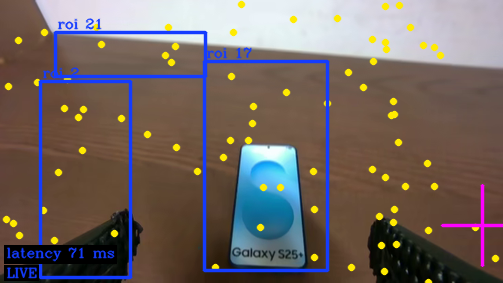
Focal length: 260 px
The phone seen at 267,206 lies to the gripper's right.
